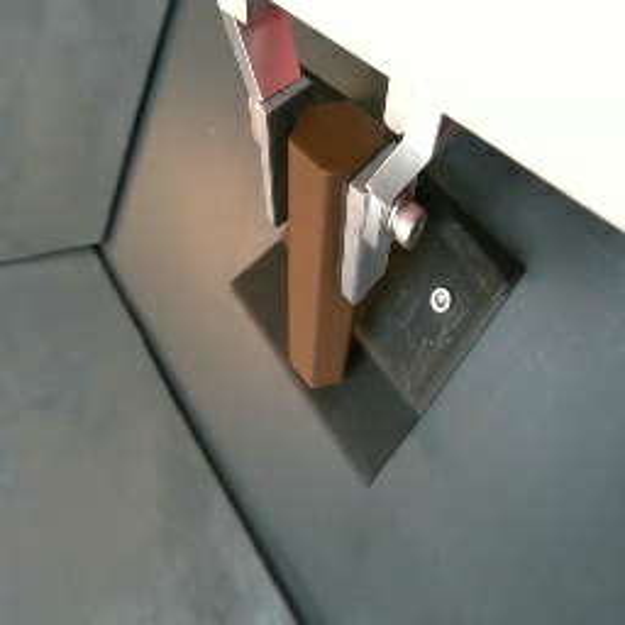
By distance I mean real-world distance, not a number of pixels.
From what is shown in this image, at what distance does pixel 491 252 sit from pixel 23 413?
1.209ft

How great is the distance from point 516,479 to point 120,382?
0.301 meters

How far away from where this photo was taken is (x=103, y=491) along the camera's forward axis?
0.298 meters

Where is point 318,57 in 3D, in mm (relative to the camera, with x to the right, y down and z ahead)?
(8, -116, 230)

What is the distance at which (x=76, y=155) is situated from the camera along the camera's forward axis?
334 millimetres

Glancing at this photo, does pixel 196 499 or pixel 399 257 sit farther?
pixel 196 499

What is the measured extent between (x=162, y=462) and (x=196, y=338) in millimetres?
79

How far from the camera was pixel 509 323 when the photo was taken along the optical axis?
7.28 inches

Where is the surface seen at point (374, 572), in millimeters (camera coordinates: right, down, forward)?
(44, 123, 238)

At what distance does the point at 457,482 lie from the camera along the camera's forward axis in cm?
20.5

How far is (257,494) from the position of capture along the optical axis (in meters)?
0.289

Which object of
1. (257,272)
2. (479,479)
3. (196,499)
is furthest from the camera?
(196,499)

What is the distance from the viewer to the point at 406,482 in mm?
221

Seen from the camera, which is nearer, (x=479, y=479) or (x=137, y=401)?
(x=479, y=479)

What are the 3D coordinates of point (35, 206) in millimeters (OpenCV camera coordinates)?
(-253, -75, 353)

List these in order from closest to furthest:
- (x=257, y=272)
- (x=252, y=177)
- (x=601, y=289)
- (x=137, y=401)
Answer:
(x=601, y=289) < (x=257, y=272) < (x=252, y=177) < (x=137, y=401)

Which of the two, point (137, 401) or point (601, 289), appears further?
point (137, 401)

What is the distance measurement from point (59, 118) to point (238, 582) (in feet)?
1.041

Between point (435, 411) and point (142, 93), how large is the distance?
29.7cm

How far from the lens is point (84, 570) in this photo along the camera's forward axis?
27.9 cm

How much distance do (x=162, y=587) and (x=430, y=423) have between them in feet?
0.692

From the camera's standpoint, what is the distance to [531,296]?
179 mm

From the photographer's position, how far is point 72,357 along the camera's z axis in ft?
1.113
